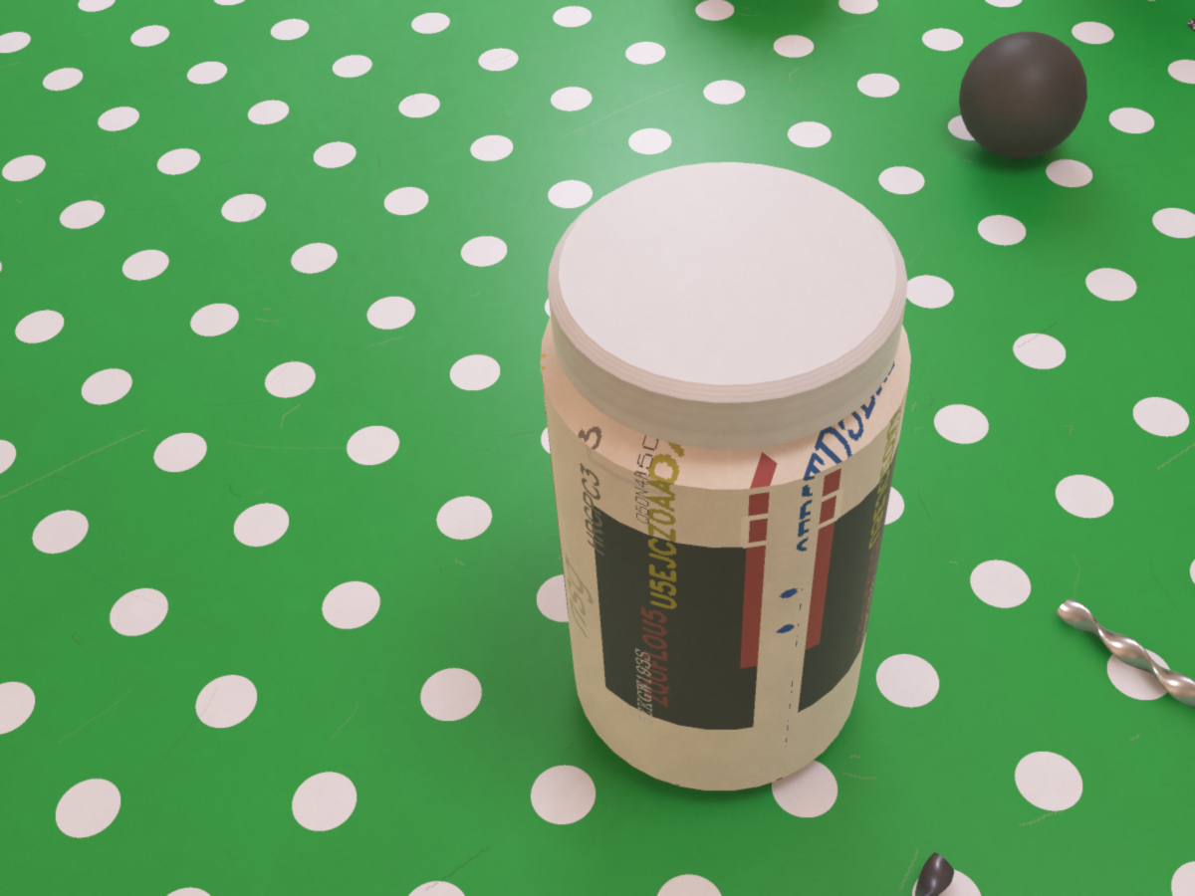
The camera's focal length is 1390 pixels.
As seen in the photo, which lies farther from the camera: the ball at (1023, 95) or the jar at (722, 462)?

ball

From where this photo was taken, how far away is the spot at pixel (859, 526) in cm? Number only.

25.4

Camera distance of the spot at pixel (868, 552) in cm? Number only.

26.7

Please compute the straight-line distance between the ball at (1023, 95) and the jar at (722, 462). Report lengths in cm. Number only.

25.7

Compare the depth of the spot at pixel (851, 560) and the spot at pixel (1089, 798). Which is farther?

spot at pixel (1089, 798)

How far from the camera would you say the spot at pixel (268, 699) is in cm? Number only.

33.6

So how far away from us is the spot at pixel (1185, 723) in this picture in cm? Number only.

32.0

